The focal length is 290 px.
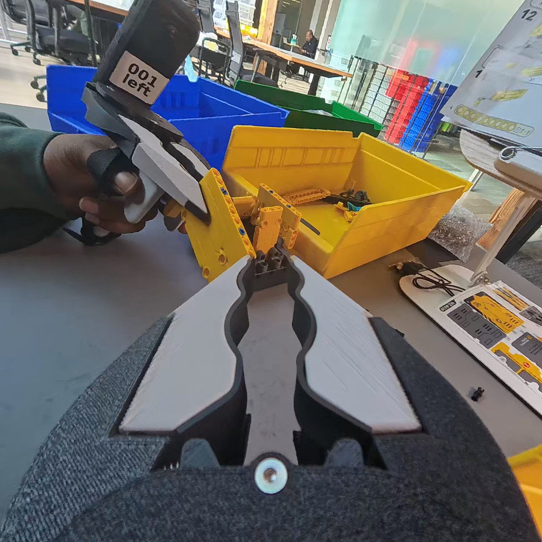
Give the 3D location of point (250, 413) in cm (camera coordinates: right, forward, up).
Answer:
(-1.4, 19.7, -9.9)

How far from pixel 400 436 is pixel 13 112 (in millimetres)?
701

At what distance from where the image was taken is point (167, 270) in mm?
292

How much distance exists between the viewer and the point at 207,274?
0.194 meters

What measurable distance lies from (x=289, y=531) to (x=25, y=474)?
17.7 centimetres

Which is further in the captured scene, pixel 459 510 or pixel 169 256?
pixel 169 256

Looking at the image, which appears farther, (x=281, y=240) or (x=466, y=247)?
(x=466, y=247)

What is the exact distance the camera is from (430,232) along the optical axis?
18.72 inches

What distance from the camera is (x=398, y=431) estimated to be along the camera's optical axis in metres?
0.061

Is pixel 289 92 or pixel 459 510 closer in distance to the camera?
pixel 459 510

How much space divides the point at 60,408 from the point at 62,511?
6.33 inches

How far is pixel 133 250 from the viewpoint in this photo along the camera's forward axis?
0.304 m

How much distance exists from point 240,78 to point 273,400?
3713mm

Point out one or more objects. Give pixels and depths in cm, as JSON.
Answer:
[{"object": "small black connector", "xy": [268, 261], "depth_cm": 29.6}]

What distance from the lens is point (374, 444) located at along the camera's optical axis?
0.059 metres

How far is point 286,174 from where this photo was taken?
18.45 inches

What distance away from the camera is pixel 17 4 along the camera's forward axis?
296.0cm

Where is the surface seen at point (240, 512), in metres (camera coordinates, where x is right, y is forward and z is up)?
(-0.005, 0.045, -0.039)
